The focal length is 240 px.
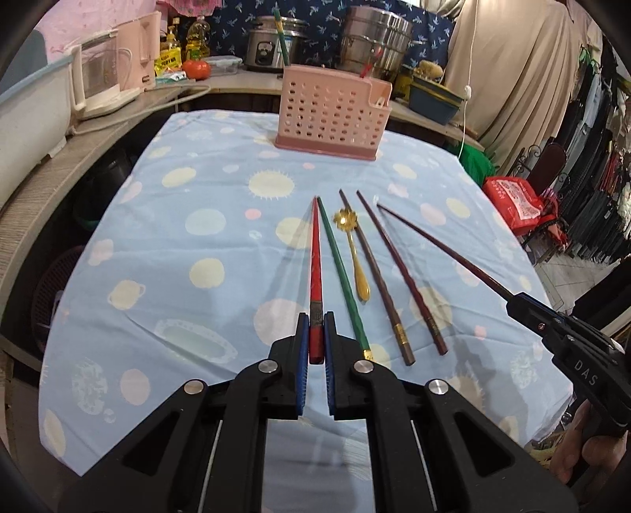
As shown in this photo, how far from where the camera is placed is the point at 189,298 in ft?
0.628

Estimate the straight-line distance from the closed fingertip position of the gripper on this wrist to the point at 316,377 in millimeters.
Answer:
71

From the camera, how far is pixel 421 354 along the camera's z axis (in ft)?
0.640

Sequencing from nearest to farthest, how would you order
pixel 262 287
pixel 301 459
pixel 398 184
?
pixel 301 459 → pixel 262 287 → pixel 398 184

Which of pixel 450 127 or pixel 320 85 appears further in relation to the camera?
pixel 450 127

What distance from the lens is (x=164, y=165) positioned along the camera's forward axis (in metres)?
0.313

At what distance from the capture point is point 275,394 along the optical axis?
6.4 cm

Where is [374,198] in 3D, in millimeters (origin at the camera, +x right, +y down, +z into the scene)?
(84, -83, 334)

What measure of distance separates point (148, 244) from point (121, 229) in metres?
0.057

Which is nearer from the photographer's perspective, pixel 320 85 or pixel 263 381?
pixel 263 381

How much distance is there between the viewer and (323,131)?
368mm

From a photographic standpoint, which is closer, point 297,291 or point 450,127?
point 297,291

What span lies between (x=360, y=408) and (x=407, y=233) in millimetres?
270

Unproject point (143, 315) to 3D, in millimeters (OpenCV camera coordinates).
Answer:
(-152, 52, 170)

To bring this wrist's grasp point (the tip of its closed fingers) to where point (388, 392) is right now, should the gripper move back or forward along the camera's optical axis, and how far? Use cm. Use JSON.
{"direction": "back", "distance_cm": 7.1}

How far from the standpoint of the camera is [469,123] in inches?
39.87

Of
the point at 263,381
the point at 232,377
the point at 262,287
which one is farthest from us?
the point at 262,287

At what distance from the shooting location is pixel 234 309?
0.638 feet

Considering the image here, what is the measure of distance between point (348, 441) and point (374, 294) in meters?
0.139

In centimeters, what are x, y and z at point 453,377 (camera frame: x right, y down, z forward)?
(13.0, 11.5, 18.2)

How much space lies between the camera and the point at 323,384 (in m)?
0.168

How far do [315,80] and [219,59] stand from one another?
2.237 ft

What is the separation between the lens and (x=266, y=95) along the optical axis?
605 mm

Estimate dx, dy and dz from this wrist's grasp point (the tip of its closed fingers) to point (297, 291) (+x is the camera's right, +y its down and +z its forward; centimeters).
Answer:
(-1.6, -0.3, 8.8)

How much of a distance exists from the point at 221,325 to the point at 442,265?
25.6 centimetres

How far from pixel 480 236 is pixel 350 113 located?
0.959 feet

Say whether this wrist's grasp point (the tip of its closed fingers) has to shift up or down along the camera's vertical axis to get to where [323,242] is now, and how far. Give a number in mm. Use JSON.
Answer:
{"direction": "up", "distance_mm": 49}
